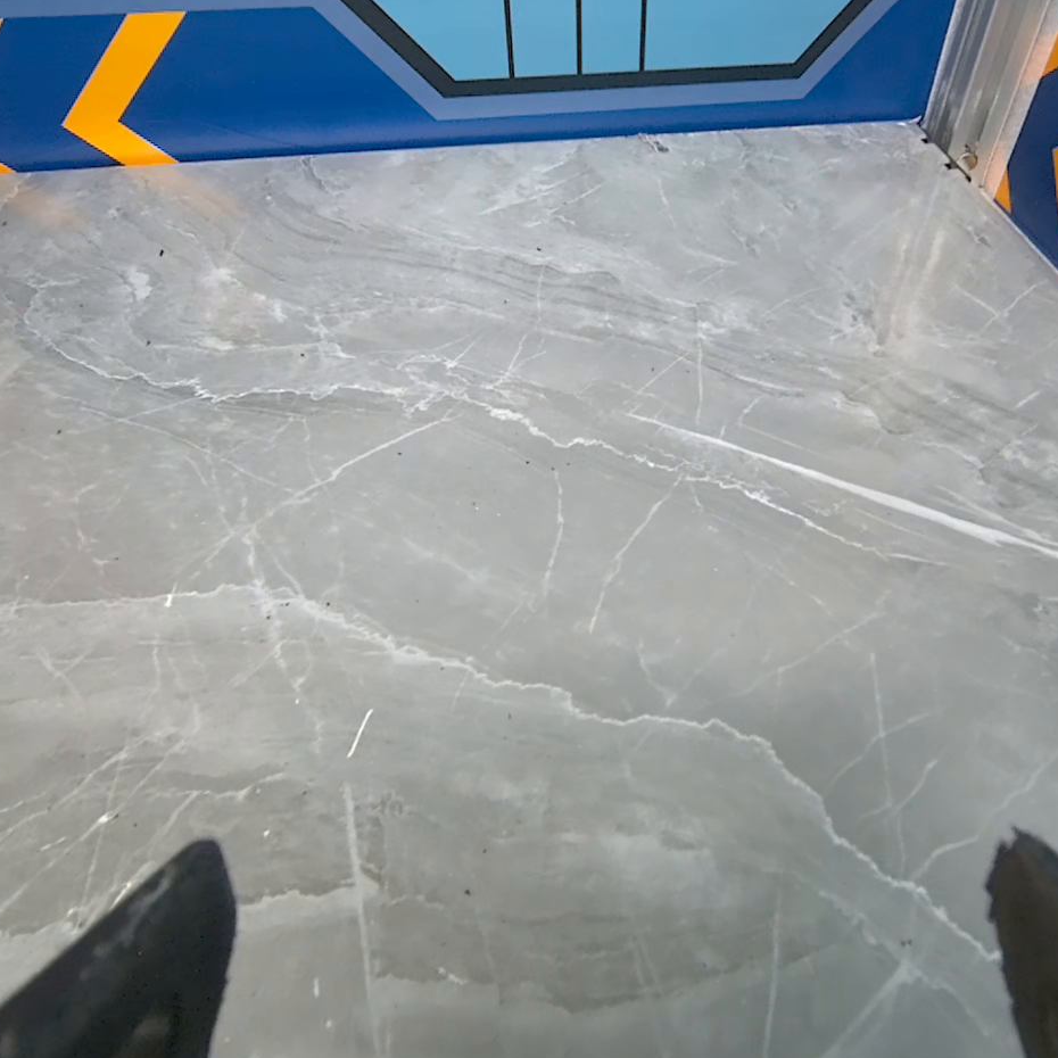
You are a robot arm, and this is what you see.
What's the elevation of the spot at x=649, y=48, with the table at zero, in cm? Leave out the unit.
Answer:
2.6
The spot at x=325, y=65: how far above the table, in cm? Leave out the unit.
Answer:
2.5
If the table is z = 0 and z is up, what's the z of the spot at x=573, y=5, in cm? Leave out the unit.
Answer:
4.7
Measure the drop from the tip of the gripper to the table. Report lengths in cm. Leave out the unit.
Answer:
8.0
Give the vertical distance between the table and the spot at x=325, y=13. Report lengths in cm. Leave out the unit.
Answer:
4.8
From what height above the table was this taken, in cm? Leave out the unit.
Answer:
18.3
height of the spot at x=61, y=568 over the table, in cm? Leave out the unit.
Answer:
0.0
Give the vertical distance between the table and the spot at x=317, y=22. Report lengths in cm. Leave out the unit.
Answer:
4.4
